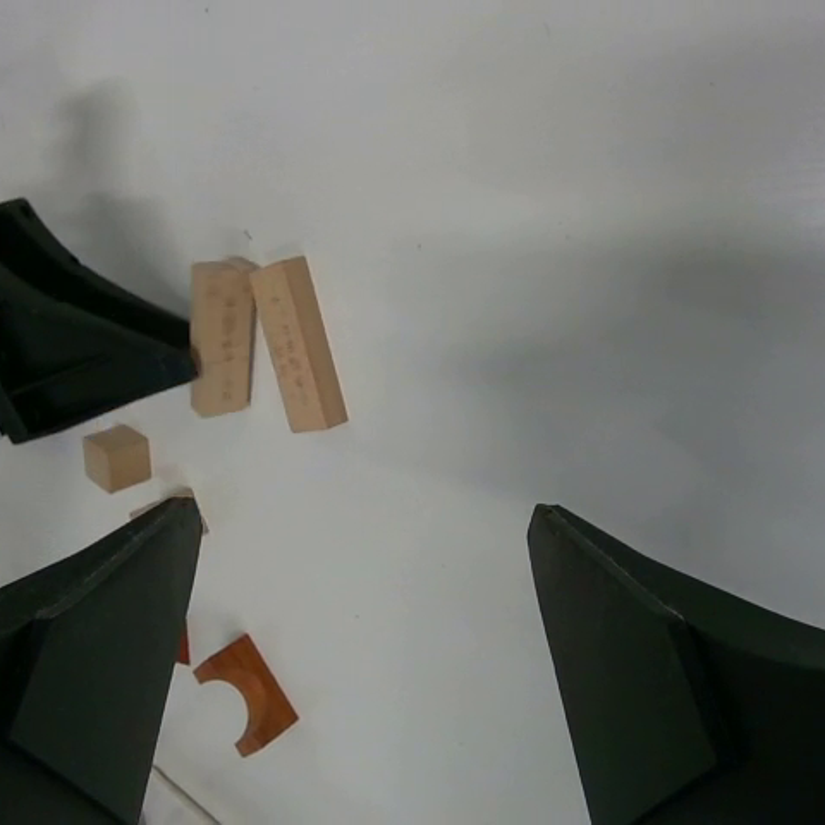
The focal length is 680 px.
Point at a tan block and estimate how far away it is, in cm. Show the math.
Location: (284, 293)
Edge pixels: (276, 263), (320, 429)
Size in the image = √((320 − 276)² + (429 − 263)²) = 172 px
Real size ≈ 7.4 cm
Distance from the camera = focal length × real size / size in the image = 680 × 7.4 / 172 = 29.3 cm
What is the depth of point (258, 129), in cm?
29.1
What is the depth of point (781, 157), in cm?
17.0
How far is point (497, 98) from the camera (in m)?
0.22
